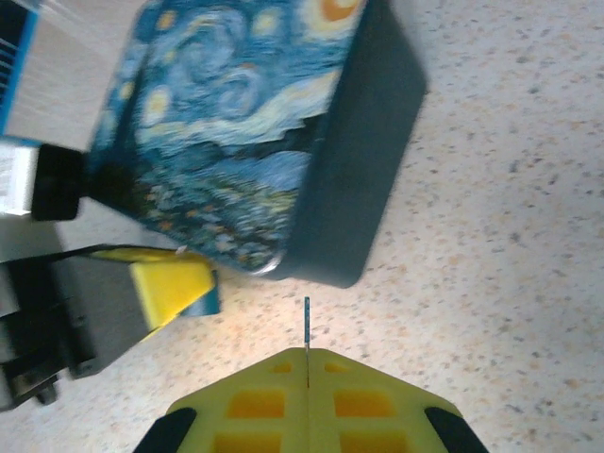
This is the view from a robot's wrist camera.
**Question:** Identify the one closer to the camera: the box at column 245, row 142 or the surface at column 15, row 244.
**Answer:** box at column 245, row 142

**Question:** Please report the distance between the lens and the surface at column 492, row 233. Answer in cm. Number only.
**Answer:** 16.1

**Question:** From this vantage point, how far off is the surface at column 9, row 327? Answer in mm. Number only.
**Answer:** 165

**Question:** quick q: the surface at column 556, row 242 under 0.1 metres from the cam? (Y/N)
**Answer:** N

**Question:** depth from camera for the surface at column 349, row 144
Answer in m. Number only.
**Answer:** 0.144

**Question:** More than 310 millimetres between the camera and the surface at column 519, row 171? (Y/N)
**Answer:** N

